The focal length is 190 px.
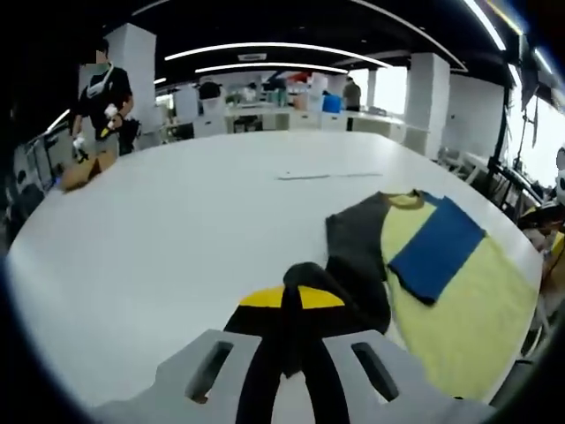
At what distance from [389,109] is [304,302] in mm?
5913

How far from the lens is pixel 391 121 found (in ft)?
8.34

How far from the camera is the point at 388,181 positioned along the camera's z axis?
44.5cm

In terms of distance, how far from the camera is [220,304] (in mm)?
174

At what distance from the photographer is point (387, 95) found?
4.28m

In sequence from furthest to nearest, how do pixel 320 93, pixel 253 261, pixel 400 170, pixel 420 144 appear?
pixel 420 144
pixel 320 93
pixel 400 170
pixel 253 261

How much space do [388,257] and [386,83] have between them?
6.18 metres

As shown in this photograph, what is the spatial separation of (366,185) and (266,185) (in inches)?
9.22

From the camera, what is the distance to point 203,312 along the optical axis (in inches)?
6.40

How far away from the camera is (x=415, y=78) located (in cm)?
279.7

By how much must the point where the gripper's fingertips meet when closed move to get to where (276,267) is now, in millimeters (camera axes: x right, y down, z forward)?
(-14, 22, 99)

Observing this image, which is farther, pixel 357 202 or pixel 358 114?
pixel 358 114

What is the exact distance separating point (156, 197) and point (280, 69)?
6.92m

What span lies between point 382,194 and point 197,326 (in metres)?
0.39

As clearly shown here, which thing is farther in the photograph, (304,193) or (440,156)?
(440,156)

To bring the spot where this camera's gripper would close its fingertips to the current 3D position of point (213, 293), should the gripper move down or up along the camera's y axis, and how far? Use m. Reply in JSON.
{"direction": "down", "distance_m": 0.046}

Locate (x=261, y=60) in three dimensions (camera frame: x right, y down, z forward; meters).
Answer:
(-0.986, -5.097, 4.932)

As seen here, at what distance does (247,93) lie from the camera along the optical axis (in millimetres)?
4794

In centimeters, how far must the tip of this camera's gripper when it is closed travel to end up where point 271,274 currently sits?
9.5

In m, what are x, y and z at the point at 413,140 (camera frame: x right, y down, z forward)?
(2.713, -1.508, 3.283)

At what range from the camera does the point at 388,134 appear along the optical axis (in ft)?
8.31

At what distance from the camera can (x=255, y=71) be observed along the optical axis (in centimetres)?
512.2

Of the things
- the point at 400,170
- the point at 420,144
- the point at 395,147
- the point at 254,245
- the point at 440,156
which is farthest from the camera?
the point at 420,144

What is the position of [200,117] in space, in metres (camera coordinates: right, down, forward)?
(-1.060, -1.083, 1.851)

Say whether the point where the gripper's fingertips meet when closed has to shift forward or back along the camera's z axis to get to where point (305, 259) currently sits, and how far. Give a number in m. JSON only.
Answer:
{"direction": "forward", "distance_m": 0.109}

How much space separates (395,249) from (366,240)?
0.05m

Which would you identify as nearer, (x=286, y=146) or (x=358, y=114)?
(x=286, y=146)
